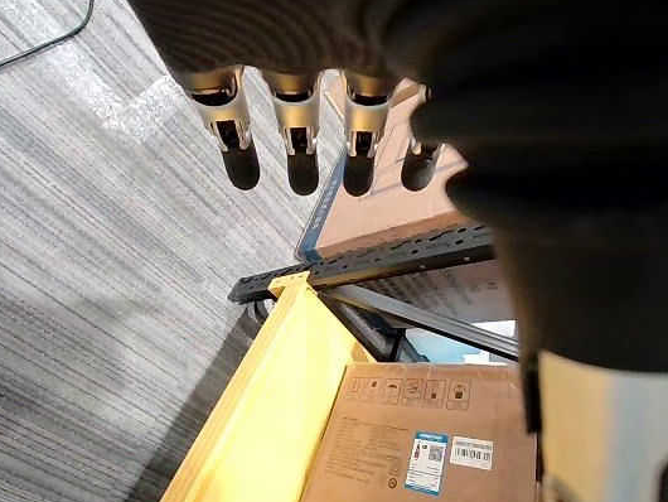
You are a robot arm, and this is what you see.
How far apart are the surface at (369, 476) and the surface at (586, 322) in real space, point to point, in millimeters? That's roughly 476 millimeters.
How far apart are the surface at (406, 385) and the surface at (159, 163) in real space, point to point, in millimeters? That's roughly 547 millimeters.
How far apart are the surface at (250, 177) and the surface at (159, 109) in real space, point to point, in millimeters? That's roughly 629 millimeters.
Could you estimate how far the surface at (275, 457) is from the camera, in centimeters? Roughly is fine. Its depth is about 49 centimeters.
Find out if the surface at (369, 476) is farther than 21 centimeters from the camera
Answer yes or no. yes
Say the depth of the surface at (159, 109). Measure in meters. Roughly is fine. Its depth is about 0.68 meters.
